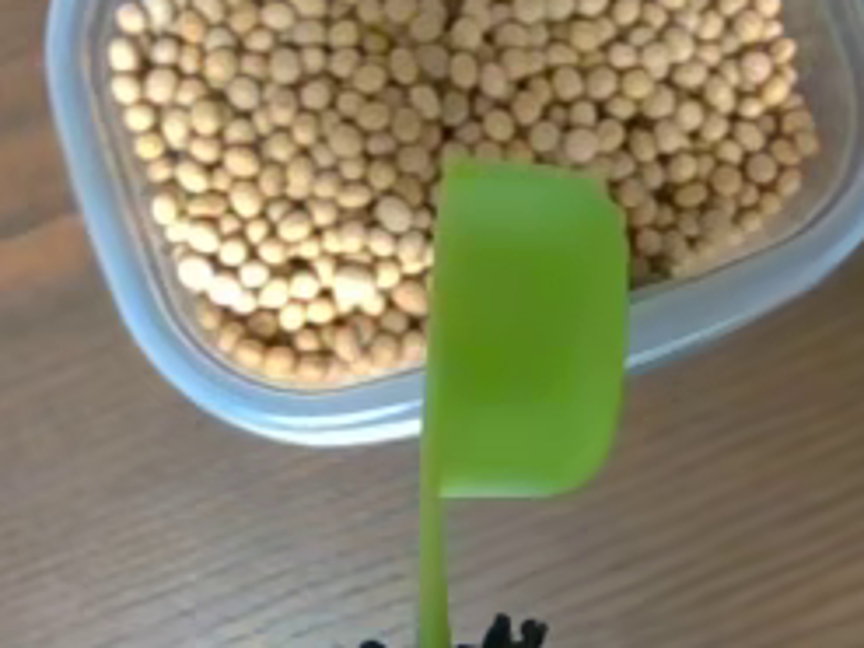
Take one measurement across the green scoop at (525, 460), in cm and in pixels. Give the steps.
True span ≈ 2.1 cm
Edges: (424, 454), (599, 465)
Apparent span = √((599 - 424)² + (465 - 454)²) = 175 px
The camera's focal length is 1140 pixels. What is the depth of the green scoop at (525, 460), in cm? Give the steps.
Depth = focal length · true span / apparent span = 1140 · 2.1 / 175 = 13.7 cm
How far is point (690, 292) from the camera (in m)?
0.215
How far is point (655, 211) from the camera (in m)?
0.239
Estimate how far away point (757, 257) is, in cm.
21.6
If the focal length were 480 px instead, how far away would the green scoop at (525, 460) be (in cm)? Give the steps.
Depth = focal length · true span / apparent span = 480 · 2.1 / 175 = 5.8 cm
